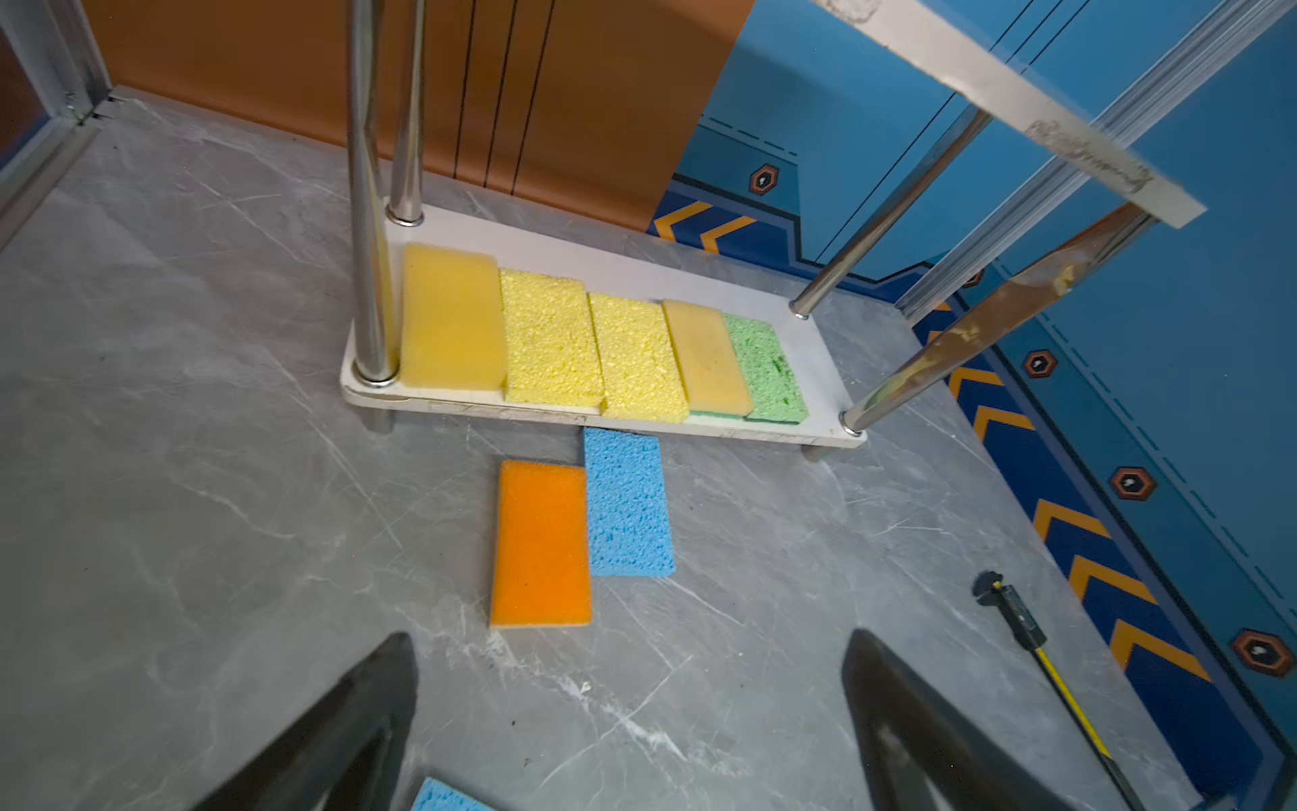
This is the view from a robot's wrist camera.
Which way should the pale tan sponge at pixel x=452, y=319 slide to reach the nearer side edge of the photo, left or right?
Left.
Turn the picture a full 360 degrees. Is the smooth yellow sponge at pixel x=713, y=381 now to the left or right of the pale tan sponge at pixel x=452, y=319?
Right.
